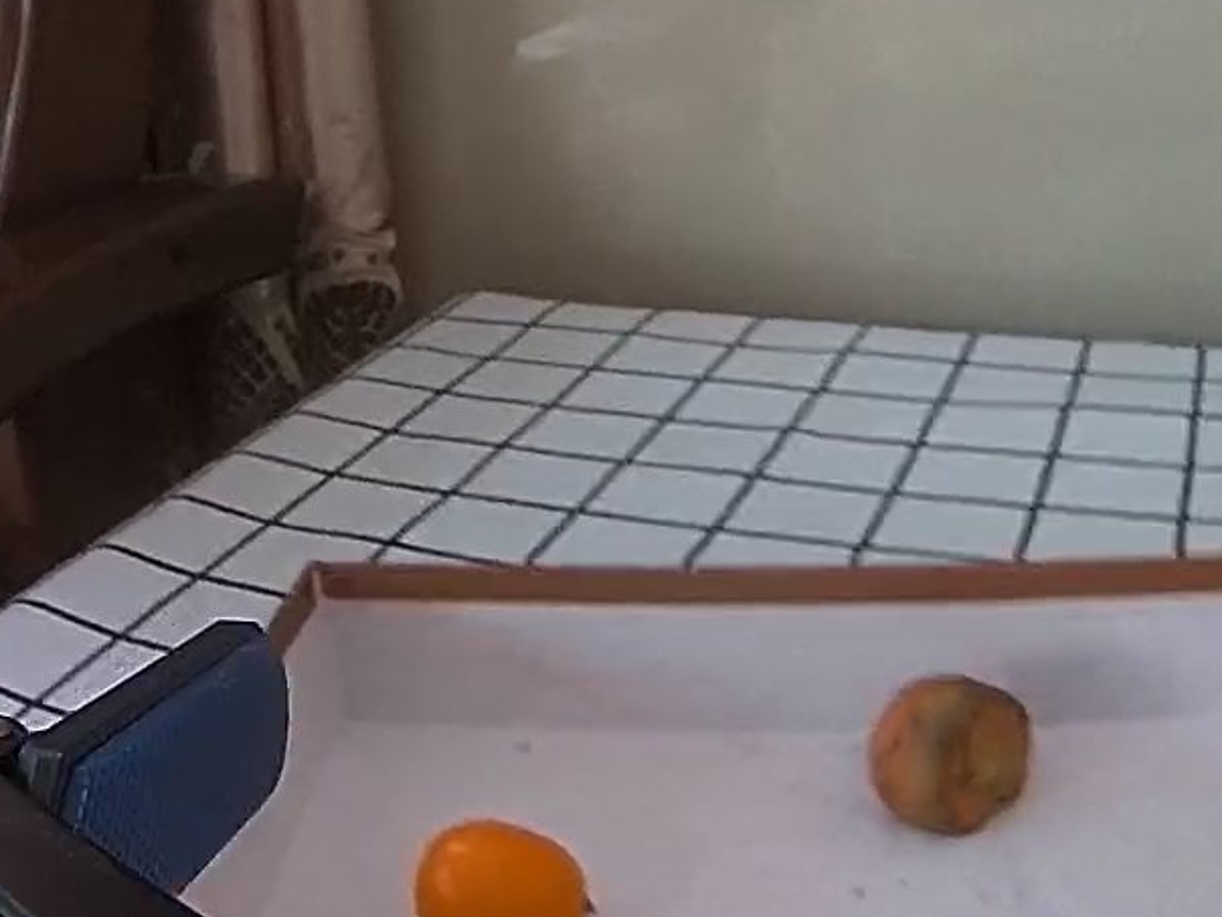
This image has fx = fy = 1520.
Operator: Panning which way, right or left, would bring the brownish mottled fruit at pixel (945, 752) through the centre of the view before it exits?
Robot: Right.
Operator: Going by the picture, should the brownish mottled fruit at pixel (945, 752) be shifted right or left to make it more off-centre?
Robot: Right.
